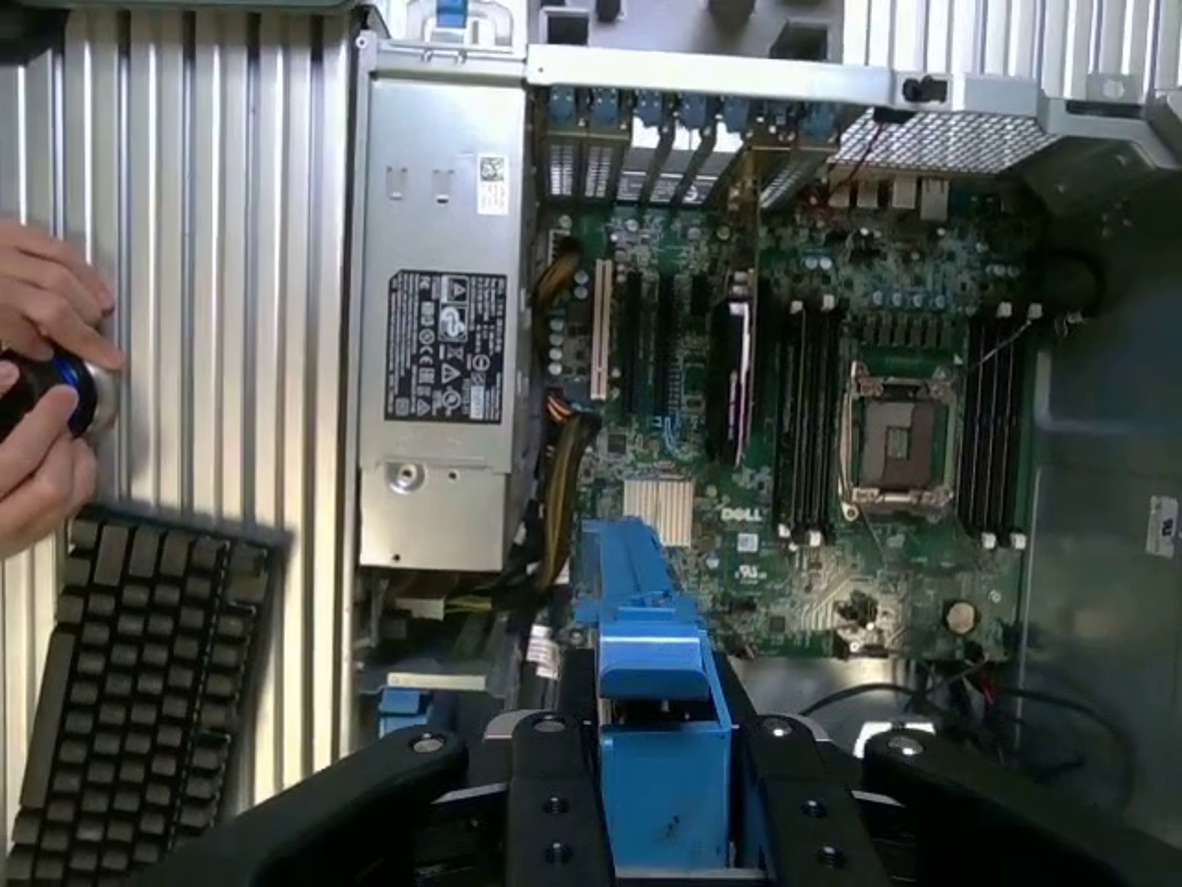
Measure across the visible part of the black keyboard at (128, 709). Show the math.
Physical size ≈ 12.1 cm
Opposite edges: (41, 693), (239, 730)
Size in pixels = √((239 − 41)² + (730 − 693)²) = 201 px
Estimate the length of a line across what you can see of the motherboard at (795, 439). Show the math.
Physical size ≈ 29.0 cm
Opposite edges: (792, 210), (798, 655)
Size in pixels = √((798 − 792)² + (655 − 210)²) = 445 px
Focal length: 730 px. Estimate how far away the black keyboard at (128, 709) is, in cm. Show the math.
Distance from the camera = focal length × physical size ÷ size in pixels = 730 × 12.1 ÷ 201 = 43.9 cm
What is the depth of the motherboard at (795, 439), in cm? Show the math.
Distance from the camera = focal length × physical size ÷ size in pixels = 730 × 29.0 ÷ 445 = 47.6 cm
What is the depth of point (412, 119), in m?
0.30
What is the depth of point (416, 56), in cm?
30.1
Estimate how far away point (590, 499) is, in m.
0.47
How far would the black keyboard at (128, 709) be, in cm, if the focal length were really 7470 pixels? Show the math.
Distance from the camera = focal length × physical size ÷ size in pixels = 7470 × 12.1 ÷ 201 = 449.7 cm
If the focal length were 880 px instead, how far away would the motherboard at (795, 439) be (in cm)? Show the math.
Distance from the camera = focal length × physical size ÷ size in pixels = 880 × 29.0 ÷ 445 = 57.3 cm
